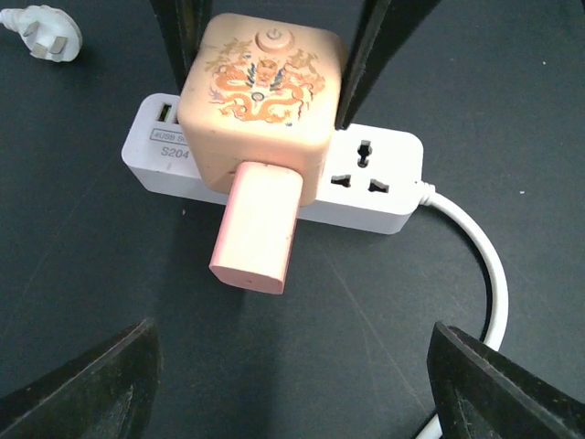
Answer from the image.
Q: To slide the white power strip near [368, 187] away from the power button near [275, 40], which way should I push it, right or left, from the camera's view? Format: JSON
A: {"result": "right"}
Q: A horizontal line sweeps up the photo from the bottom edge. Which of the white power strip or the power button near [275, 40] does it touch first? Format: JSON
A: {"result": "the white power strip"}
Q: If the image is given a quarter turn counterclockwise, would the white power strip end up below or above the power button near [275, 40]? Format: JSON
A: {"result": "above"}
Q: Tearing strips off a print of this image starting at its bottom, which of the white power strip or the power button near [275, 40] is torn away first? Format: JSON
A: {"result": "the white power strip"}
